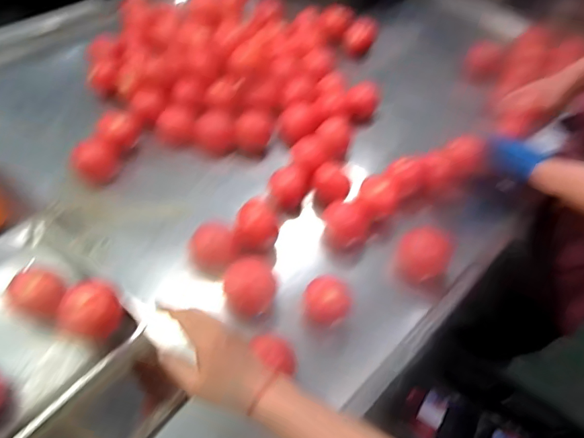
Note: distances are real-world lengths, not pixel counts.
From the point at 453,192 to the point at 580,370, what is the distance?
3.159 ft

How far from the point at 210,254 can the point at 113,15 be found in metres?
0.79

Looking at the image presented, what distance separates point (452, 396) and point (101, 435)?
0.94 metres

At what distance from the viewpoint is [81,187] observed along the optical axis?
2.535ft

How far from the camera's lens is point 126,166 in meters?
0.82

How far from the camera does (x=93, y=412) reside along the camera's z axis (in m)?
0.52

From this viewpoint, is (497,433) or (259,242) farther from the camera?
(497,433)

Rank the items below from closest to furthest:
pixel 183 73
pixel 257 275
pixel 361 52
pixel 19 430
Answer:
pixel 19 430 < pixel 257 275 < pixel 183 73 < pixel 361 52

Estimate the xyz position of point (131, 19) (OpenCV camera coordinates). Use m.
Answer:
(-0.393, -0.490, 1.066)

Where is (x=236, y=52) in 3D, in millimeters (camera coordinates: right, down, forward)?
(-112, -335, 875)

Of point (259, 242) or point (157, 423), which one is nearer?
point (157, 423)

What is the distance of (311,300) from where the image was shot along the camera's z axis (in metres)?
0.64

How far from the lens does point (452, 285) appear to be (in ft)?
2.22

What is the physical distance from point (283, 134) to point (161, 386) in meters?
0.52

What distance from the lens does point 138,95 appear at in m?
0.87

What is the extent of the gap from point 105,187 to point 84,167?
0.05m

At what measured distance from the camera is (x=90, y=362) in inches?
20.07

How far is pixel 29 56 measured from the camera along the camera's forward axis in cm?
103.7

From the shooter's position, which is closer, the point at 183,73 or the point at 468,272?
the point at 468,272

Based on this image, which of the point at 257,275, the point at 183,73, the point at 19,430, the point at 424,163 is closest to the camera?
the point at 19,430

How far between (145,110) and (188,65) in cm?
13.2

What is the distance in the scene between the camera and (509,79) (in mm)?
985

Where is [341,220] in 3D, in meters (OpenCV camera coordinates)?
(0.085, 0.003, 0.753)
